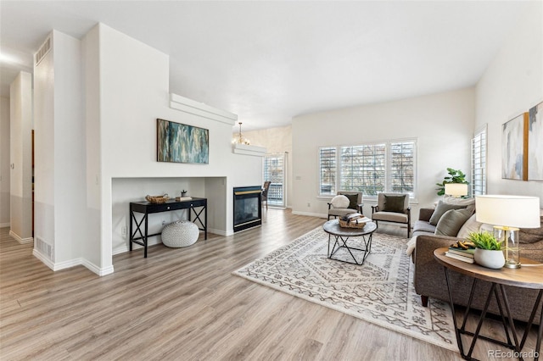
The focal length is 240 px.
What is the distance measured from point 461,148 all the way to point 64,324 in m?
7.05

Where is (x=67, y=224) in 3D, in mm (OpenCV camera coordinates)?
(-2783, 596, 3230)

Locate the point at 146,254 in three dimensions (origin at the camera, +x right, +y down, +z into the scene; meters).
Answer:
(-1.89, 1.12, 3.58)

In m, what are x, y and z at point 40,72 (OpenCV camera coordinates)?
(-3.35, -1.57, 3.43)

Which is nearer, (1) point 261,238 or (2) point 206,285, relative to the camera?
(2) point 206,285

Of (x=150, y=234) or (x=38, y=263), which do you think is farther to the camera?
(x=150, y=234)

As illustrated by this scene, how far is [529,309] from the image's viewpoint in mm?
1834

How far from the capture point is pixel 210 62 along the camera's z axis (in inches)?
158

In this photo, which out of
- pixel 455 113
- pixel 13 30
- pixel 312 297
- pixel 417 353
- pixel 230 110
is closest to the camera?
pixel 417 353

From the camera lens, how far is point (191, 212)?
16.3 ft

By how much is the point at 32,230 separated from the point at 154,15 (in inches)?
178

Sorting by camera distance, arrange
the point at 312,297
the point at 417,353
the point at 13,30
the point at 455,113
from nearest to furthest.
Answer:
the point at 417,353 → the point at 312,297 → the point at 13,30 → the point at 455,113

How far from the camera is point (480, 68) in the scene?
4223 mm

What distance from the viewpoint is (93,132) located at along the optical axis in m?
3.05

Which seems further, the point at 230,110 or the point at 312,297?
the point at 230,110

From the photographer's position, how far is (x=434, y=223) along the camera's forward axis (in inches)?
149

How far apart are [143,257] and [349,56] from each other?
4491 mm

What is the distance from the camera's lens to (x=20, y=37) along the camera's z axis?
3246 millimetres

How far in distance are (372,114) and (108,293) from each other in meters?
6.50

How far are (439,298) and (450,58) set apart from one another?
3.77m

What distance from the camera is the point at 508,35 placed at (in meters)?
3.20

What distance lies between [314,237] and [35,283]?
4.12 metres

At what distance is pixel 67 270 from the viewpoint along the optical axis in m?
3.11
